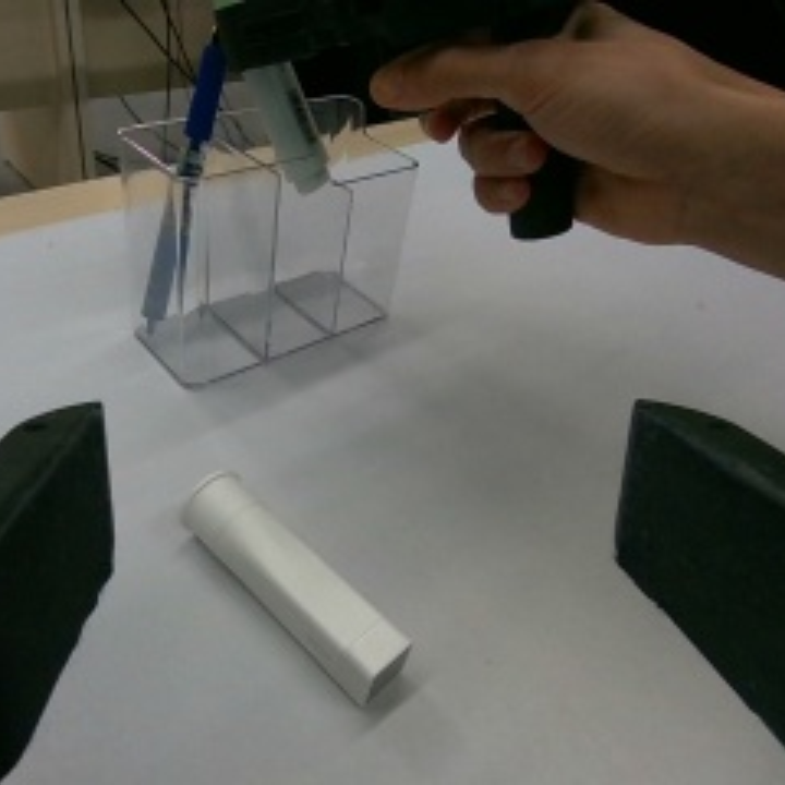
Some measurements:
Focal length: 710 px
Prompt: If you convert top-origin pixel y to y-up coordinates using y' = height - y, which has the smaller y', the blue pen @ column 181, row 181 or the white cap-like tube @ column 299, row 587?
Response: The white cap-like tube.

Prompt: If someone meant to list the white cap-like tube @ column 299, row 587 and the blue pen @ column 181, row 181 from right to left but mistakenly went left to right, which would they name first, the white cap-like tube @ column 299, row 587 or the blue pen @ column 181, row 181?
Response: The blue pen.

Prompt: Turn the photo upside down with a half-turn. Is the white cap-like tube @ column 299, row 587 then to the left or right of the blue pen @ column 181, row 181?
Response: Left.

Prompt: Suppose the gripper picks items starting from the bottom of the frame and working up. Which of the white cap-like tube @ column 299, row 587 or the blue pen @ column 181, row 181 does it pick first?
Response: The white cap-like tube.

